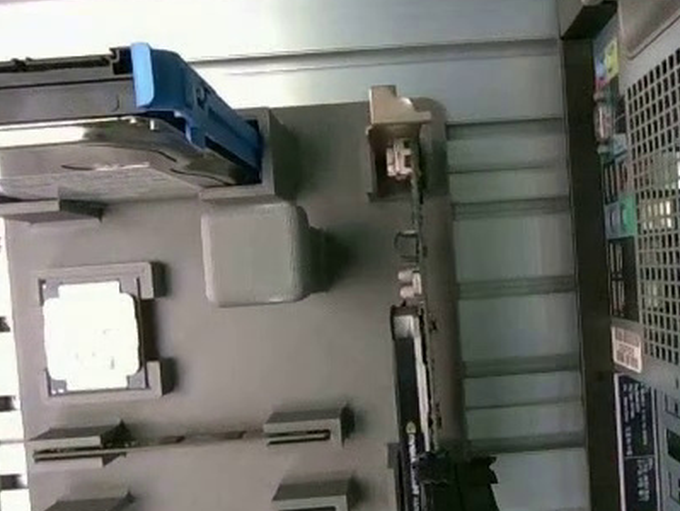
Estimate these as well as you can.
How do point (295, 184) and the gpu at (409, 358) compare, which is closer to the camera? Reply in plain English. The gpu at (409, 358).
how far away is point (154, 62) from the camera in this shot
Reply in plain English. 17.6 cm or so.
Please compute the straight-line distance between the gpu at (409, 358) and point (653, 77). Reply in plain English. They're about 13.9 cm apart.
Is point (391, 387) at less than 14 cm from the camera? No.
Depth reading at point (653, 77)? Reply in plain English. About 23.8 cm from the camera.
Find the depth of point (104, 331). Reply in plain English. Close to 32.6 cm.
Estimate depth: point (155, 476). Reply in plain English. The camera is 33.7 cm from point (155, 476).
